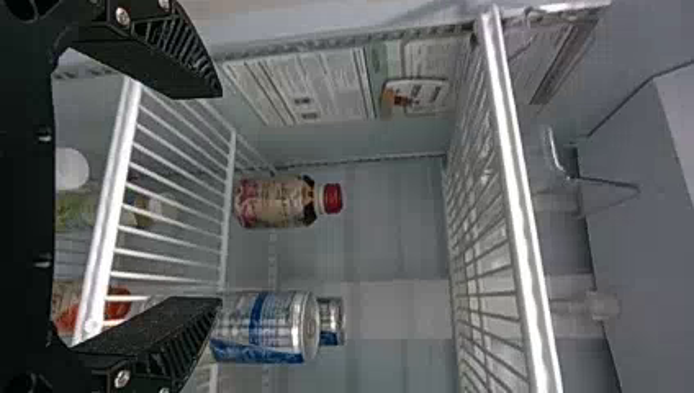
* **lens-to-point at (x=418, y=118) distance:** 44.5 centimeters
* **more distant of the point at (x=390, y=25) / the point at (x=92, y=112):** the point at (x=92, y=112)
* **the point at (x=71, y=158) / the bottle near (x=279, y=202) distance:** 20.6 centimeters
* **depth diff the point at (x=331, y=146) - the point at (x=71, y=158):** 18.8 centimeters
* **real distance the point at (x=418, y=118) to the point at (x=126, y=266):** 55.1 centimeters
